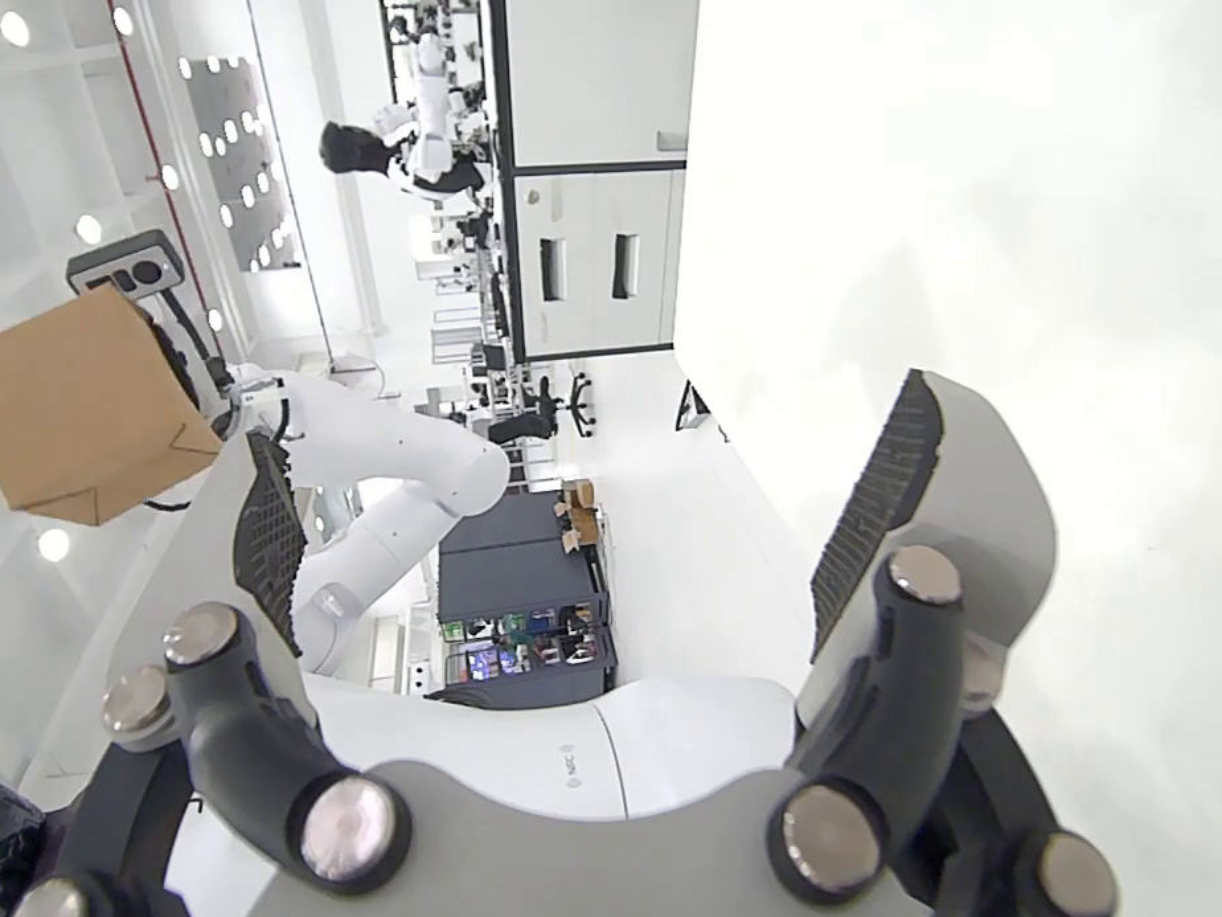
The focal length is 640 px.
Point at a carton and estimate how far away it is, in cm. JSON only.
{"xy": [82, 408], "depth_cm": 27.9}
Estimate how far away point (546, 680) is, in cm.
541.5
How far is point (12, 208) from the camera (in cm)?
436.7
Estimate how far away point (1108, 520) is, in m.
0.29
